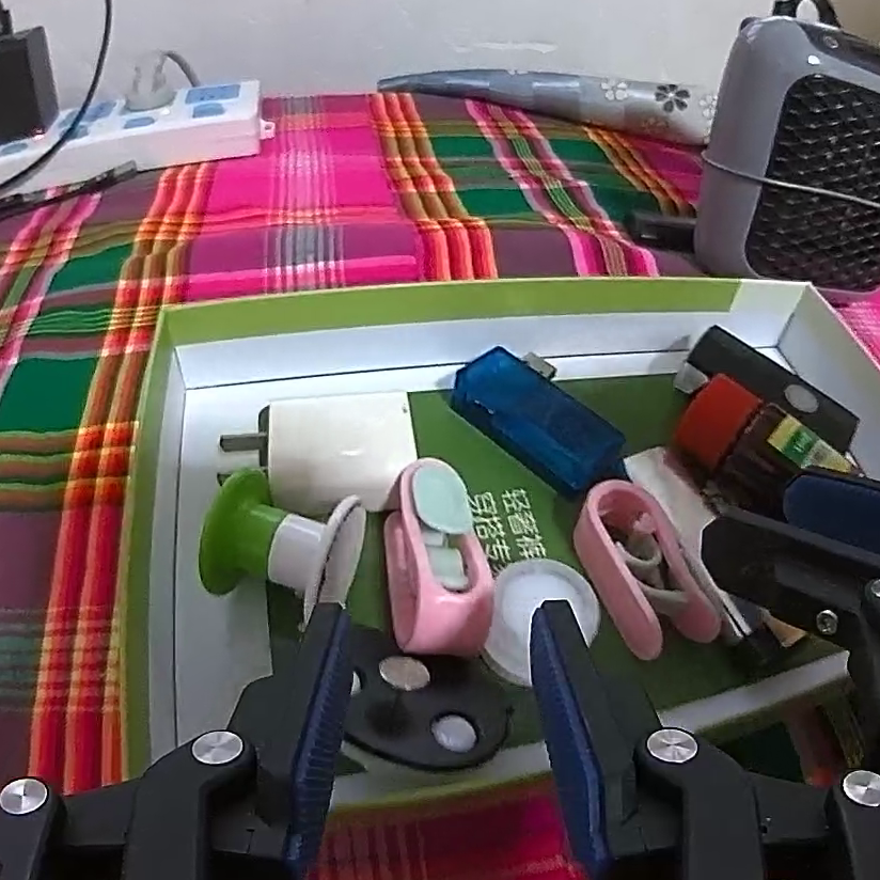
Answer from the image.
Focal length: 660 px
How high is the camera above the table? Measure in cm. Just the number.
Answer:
15
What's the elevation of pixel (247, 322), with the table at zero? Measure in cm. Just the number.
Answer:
3
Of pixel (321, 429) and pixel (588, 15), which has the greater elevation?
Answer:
pixel (588, 15)
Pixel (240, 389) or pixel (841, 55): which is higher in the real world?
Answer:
pixel (841, 55)
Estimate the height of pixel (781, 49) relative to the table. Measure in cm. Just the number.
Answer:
12
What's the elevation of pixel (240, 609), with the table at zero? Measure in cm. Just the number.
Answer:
0
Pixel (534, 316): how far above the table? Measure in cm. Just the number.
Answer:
2
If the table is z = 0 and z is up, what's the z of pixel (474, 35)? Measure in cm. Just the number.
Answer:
2
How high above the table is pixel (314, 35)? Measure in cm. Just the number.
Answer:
2
